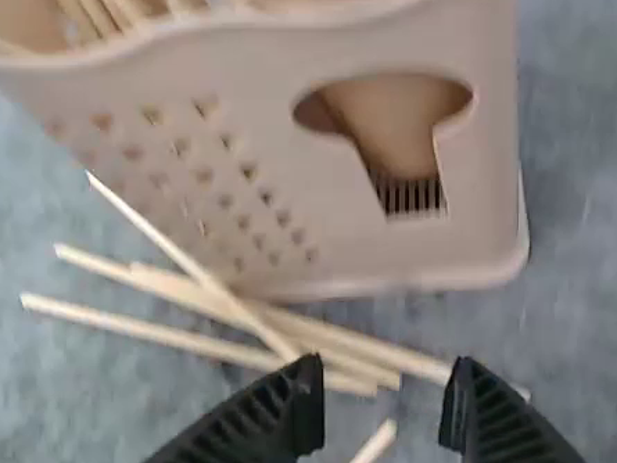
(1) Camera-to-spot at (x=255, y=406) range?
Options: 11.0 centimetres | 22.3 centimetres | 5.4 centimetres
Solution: 11.0 centimetres
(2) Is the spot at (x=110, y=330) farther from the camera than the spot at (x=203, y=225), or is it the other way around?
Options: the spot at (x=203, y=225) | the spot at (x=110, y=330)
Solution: the spot at (x=110, y=330)
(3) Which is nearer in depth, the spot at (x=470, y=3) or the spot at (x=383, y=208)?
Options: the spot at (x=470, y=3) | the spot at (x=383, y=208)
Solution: the spot at (x=470, y=3)
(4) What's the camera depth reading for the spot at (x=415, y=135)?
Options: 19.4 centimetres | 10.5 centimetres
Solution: 19.4 centimetres
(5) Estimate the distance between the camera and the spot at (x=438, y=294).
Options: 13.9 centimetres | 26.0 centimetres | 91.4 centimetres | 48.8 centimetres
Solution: 26.0 centimetres
